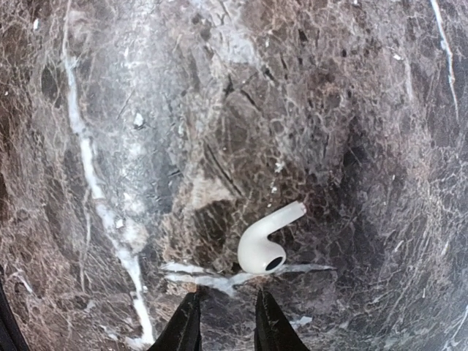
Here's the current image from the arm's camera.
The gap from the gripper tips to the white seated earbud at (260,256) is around 28 millimeters.
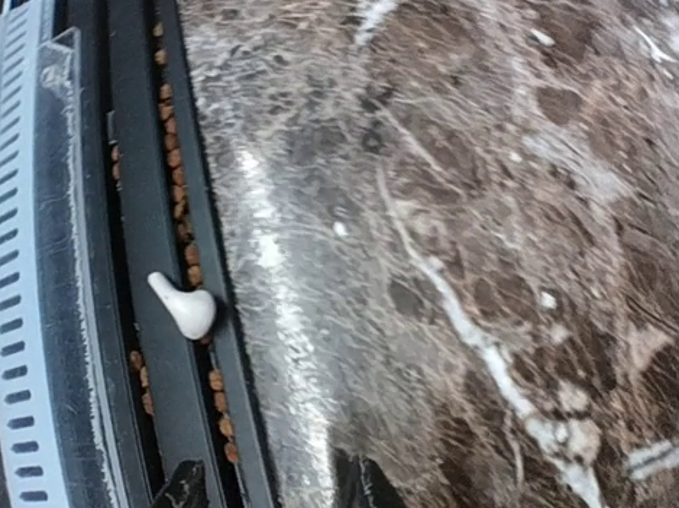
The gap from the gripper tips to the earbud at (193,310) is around 79 millimeters.
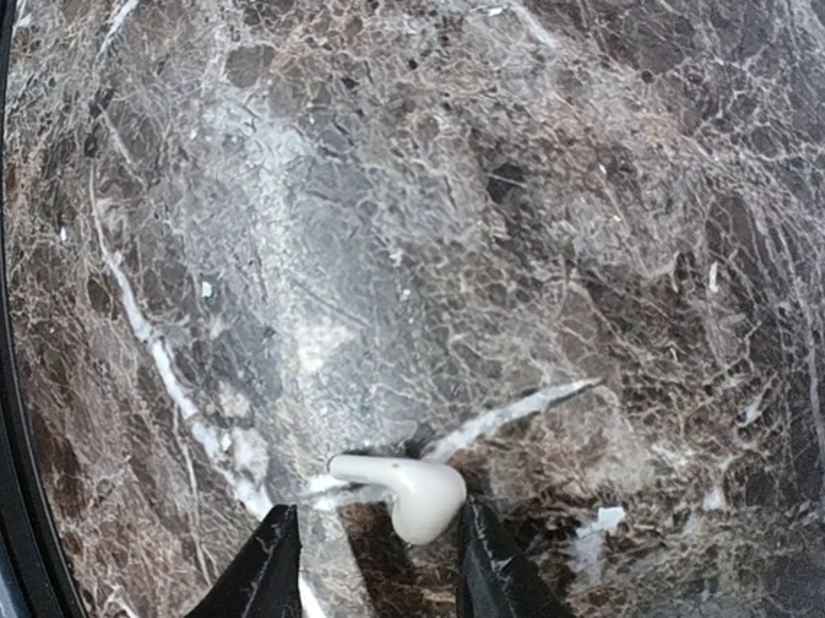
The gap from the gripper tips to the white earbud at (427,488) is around 13 millimeters.
